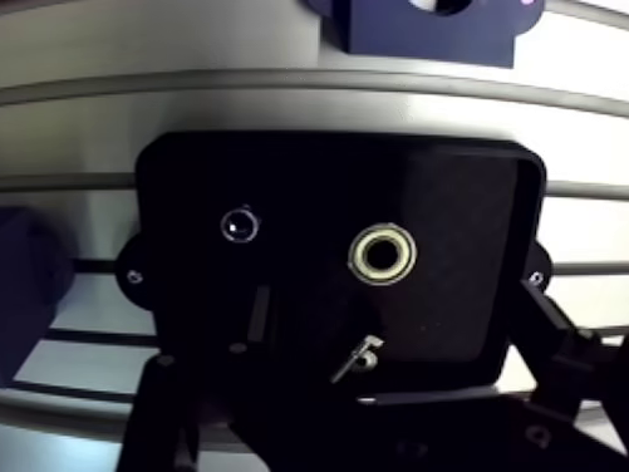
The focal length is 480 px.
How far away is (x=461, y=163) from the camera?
22.7 centimetres

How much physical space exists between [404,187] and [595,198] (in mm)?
122

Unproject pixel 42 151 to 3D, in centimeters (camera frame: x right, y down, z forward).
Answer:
(-14.6, -4.6, 22.6)

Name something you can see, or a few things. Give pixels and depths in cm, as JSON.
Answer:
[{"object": "blue housing", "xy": [427, 24], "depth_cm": 18.5}, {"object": "black tray", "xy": [472, 188], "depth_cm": 23.3}, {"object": "bearing", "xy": [383, 254], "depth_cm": 24.2}]

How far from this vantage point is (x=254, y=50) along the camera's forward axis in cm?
21.1

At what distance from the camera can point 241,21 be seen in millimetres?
206

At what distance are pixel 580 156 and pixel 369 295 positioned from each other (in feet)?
0.464

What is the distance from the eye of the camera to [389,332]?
0.263m

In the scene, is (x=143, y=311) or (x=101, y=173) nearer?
(x=101, y=173)

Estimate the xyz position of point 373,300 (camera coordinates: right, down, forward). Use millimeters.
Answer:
(31, 34, 254)

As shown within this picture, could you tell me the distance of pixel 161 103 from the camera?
0.220 m

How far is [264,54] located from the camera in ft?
0.695

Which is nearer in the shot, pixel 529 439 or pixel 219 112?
pixel 529 439

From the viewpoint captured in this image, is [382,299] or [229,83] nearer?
[229,83]

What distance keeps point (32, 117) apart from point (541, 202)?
0.268 m

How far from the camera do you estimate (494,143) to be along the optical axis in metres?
0.223

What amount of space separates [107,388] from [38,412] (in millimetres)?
74

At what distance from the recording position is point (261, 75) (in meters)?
0.220
